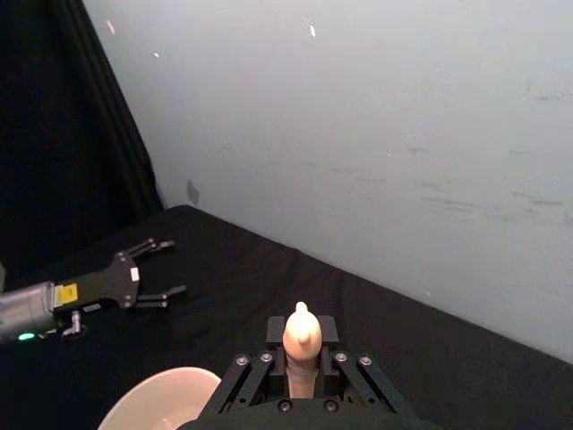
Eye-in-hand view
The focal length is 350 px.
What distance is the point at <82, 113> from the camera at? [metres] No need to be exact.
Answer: 0.89 metres
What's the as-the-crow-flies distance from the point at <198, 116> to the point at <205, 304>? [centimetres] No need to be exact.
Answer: 37 centimetres
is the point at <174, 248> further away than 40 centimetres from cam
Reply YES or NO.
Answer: YES
